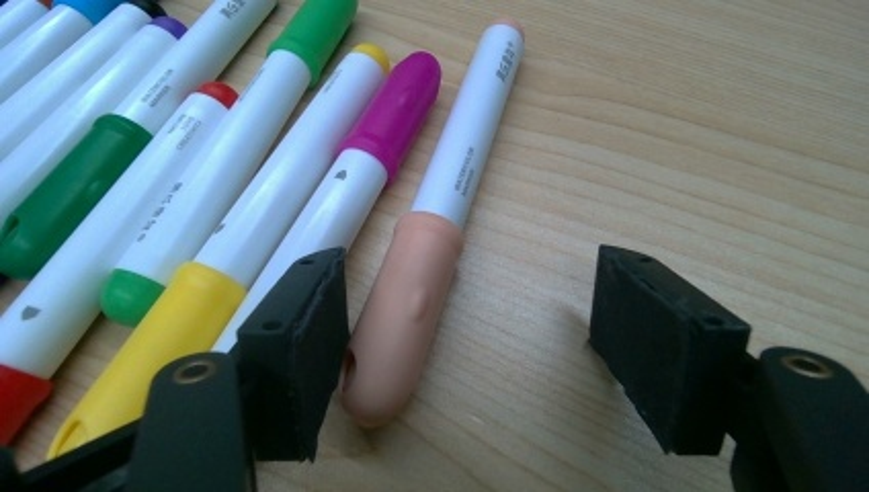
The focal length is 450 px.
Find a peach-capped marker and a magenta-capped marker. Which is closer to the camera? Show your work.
Peach-capped marker: at (394, 333), depth ~ 9.4 cm
Magenta-capped marker: at (382, 136), depth ~ 12.3 cm
Depths: 9.4 < 12.3
Closer to the camera: peach-capped marker
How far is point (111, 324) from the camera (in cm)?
10.9
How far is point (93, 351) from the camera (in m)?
0.106
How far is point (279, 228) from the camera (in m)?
0.112
